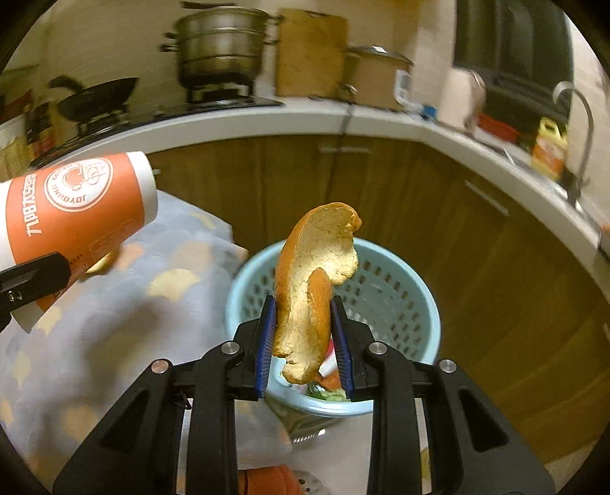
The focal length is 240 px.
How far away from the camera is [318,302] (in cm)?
11.1

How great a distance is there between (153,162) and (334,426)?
0.917 meters

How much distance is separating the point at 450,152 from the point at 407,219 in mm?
287

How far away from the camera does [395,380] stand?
62 millimetres

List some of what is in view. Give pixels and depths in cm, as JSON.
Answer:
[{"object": "bin", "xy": [400, 300], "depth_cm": 34.4}, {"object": "peel", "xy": [316, 278], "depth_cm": 12.2}]

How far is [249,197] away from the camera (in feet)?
1.772

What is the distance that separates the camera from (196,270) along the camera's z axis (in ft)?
0.768

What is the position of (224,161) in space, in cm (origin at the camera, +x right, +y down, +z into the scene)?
(-17.2, -18.5, 45.9)

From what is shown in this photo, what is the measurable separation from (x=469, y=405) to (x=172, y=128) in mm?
523

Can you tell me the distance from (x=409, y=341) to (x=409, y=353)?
0.024 meters

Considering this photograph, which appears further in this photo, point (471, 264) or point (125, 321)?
point (471, 264)

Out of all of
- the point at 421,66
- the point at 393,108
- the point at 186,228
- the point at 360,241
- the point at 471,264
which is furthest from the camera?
the point at 421,66

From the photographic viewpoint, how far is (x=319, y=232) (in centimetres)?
14.1

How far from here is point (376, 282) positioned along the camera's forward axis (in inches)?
15.06

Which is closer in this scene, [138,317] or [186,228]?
[138,317]

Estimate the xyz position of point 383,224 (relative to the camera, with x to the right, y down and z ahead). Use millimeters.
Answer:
(269, -78, 771)

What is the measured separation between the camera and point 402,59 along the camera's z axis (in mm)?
557

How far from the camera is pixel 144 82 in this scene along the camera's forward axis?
1.999ft
